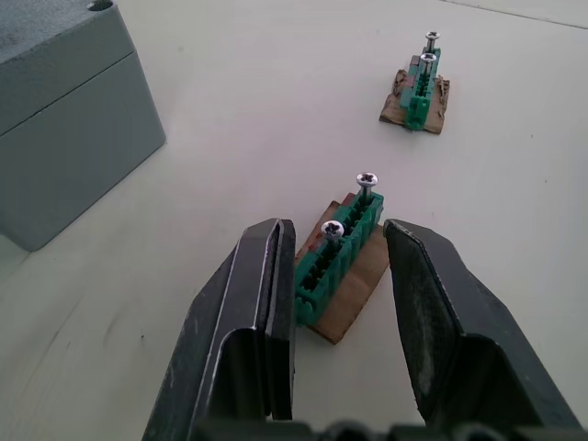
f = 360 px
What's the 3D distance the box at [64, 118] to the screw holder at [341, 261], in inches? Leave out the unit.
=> 3.8
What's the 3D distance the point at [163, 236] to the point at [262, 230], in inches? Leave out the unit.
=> 2.1
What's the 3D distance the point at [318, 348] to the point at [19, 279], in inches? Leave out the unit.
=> 4.0
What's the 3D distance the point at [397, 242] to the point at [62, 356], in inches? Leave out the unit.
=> 3.9
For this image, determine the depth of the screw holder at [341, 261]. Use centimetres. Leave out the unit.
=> 10.0
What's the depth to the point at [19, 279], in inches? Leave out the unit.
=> 4.7
